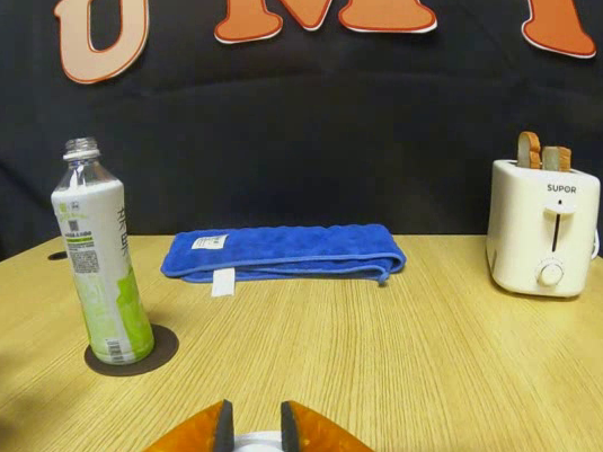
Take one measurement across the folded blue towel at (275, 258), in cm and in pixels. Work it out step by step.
Physical size ≈ 36.2 cm
Edge pixels: (161, 266), (402, 251)
Apparent size = sqrt((402 - 161)^2 + (266 - 251)^2) = 241 px
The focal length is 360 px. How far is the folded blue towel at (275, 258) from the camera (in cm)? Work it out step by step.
Distance from the camera = focal length * physical size / apparent size = 360 * 36.2 / 241 = 54.1 cm
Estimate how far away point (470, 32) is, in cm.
39.8
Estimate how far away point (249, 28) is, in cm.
51.5
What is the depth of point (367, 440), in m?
0.19
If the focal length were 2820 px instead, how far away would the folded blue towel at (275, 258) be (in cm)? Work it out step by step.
Distance from the camera = focal length * physical size / apparent size = 2820 * 36.2 / 241 = 423.6 cm
